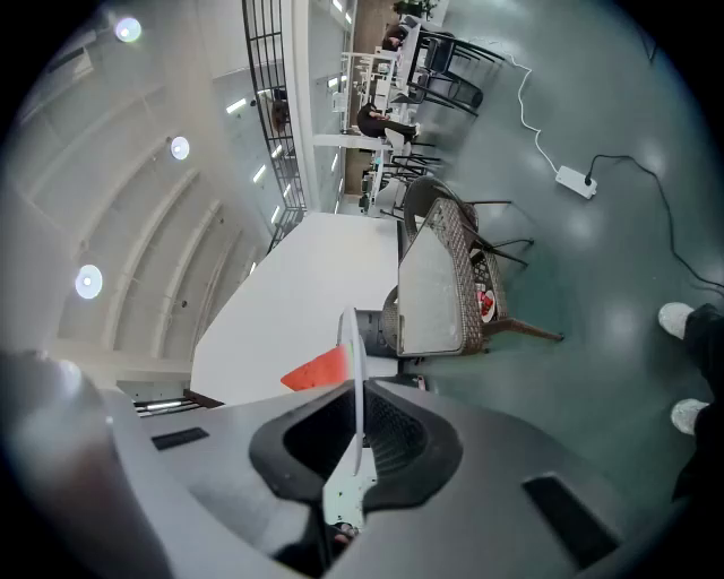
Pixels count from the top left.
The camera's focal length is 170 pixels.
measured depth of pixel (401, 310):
1013 millimetres
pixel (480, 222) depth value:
1136 millimetres
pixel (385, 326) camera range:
1403 millimetres
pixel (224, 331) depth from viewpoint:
2294 millimetres
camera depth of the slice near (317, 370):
129 millimetres
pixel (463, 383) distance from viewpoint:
1120 millimetres
